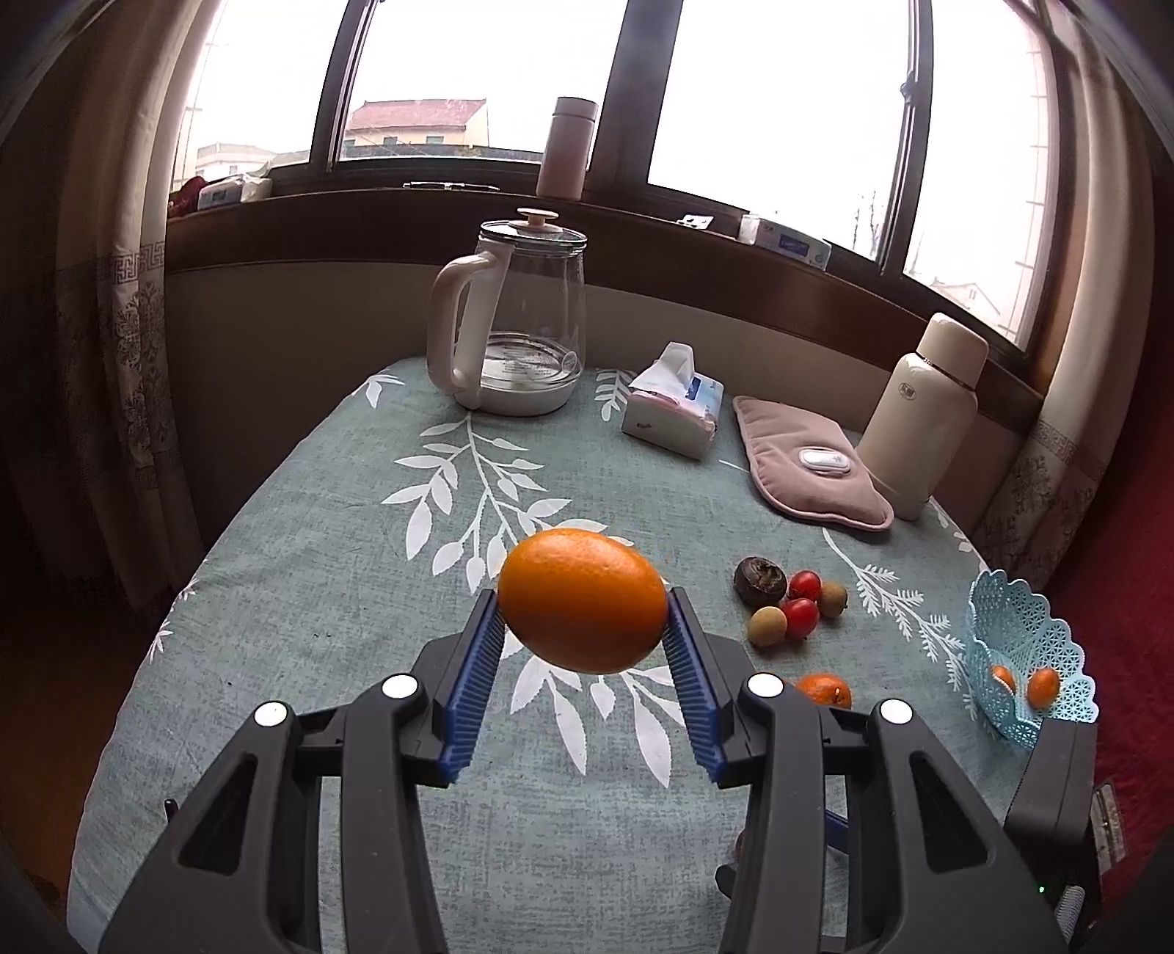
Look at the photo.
In pixel coordinates where y counts downward from the top row, which of the tissue pack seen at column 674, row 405 or the tangerine seen at column 580, row 597 has the smaller y value?
the tissue pack
Would the tissue pack overhang the gripper more than the dark wrinkled fruit seen at column 760, row 581 does?
yes
If a ripple spread out evenly in all directions from the camera, which object would it pass second, the tissue pack or the dark wrinkled fruit seen at column 760, row 581?
the tissue pack
Claim one: the tissue pack is longer than the dark wrinkled fruit seen at column 760, row 581. Claim two: the tissue pack is shorter than the dark wrinkled fruit seen at column 760, row 581. Which one can be accepted, claim two or claim one?
claim one
Turn this picture upside down. Is the tangerine seen at column 580, row 597 then on the left or right of the dark wrinkled fruit seen at column 760, row 581?
right
When passing the dark wrinkled fruit seen at column 760, row 581 over to the tangerine seen at column 580, row 597, does the object travel leftward in the photo?
yes
